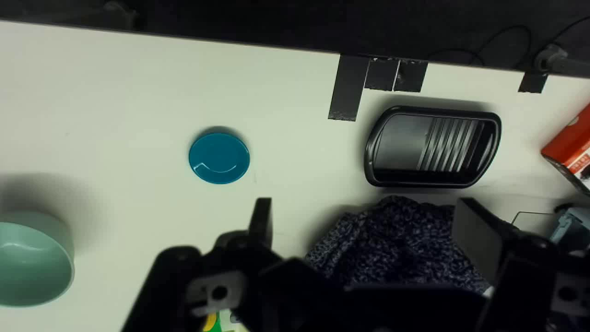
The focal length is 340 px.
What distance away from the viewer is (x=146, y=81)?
1.628 feet

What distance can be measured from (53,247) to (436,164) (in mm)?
690

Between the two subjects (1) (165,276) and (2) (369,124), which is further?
(2) (369,124)

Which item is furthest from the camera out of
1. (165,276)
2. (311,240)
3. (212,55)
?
(311,240)

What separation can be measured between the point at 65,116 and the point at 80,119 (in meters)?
0.02

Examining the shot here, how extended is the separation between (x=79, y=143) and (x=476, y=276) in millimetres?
704

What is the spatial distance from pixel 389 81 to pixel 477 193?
0.33 metres

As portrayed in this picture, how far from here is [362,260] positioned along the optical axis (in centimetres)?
59.5

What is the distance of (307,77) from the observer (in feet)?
1.74

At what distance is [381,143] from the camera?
601 mm

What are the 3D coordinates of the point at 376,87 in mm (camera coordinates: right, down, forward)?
(132, -131, 558)

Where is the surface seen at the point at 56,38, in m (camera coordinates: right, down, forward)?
(-0.321, -0.172, 0.453)

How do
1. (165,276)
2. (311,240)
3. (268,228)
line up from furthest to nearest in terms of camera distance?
(311,240), (268,228), (165,276)

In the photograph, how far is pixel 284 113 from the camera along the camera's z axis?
55.5 centimetres

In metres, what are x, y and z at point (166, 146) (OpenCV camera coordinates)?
(-0.211, -0.034, 0.548)

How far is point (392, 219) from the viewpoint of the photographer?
592 millimetres

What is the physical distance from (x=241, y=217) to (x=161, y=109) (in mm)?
241

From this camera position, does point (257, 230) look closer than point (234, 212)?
Yes

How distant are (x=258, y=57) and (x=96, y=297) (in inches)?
22.37

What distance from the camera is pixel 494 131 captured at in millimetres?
614

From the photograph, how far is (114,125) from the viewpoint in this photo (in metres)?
0.52

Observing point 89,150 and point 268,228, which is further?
point 89,150

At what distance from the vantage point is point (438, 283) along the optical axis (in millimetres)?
596
